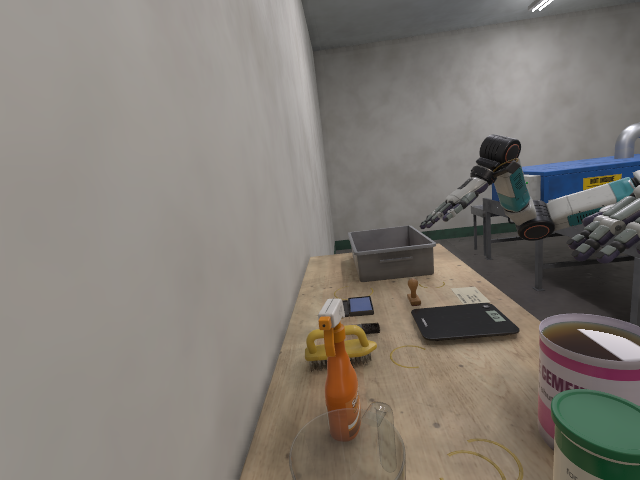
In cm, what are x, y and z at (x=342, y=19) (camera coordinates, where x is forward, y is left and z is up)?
(395.1, -26.4, 258.7)

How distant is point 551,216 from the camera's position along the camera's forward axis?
0.988m

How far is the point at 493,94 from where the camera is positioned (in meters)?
4.890

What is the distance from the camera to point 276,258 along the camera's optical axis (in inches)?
36.68

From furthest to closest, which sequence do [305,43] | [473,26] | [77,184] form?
[473,26] > [305,43] > [77,184]

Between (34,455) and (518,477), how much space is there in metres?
0.533

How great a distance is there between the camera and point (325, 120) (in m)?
5.094

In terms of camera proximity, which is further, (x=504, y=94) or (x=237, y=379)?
(x=504, y=94)

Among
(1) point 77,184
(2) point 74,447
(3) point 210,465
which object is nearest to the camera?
(2) point 74,447

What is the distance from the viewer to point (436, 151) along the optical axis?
5101 mm

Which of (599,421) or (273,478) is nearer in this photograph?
(599,421)

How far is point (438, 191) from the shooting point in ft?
17.144

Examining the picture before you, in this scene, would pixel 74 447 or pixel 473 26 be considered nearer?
pixel 74 447

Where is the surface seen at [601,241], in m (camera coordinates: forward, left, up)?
(0.368, -0.308, -0.002)

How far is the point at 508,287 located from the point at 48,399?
3.643 metres

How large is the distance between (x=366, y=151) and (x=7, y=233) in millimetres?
5217

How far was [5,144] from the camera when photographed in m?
0.204

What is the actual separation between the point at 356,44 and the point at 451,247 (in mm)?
3221

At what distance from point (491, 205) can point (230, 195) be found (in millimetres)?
3918

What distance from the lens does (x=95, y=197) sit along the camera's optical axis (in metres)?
0.273

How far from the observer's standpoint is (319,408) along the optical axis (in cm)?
62.3

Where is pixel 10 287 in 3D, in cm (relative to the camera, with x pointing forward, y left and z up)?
(19.8, 18.2, -2.8)

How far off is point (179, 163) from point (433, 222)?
649 mm
